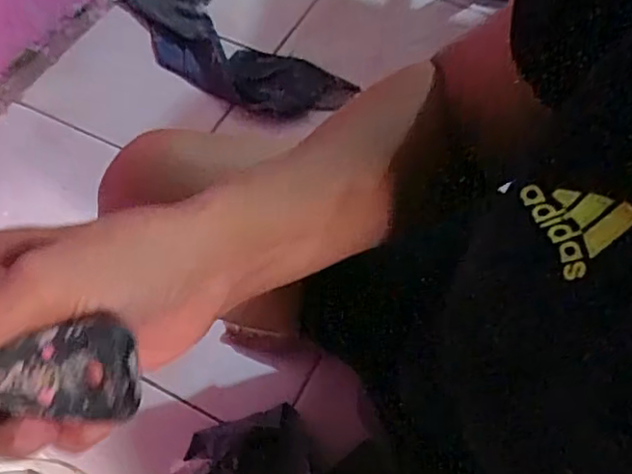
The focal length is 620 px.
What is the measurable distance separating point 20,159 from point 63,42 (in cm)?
29.5

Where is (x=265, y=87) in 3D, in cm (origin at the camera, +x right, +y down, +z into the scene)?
(-9.3, -23.2, 104.7)

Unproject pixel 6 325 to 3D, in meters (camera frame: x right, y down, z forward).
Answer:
(-0.092, 0.025, 0.167)

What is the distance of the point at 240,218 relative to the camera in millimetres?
236

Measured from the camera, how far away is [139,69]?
102.1 centimetres

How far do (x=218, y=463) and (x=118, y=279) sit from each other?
1.550 feet

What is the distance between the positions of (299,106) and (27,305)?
35.41 inches

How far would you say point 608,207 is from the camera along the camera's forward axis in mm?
231

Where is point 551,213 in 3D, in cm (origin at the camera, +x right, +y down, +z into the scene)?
(7.6, -0.5, 23.8)

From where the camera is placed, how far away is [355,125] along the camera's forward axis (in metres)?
0.318

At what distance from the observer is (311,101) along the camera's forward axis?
1046 mm

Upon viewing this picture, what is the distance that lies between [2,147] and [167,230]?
0.782 meters

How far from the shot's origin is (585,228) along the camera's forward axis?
23.7cm

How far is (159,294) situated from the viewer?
197 millimetres

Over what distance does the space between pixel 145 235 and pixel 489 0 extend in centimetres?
123.2

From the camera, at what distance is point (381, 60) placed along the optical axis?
1296mm

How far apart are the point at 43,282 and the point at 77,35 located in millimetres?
1035

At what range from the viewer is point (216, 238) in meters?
0.221
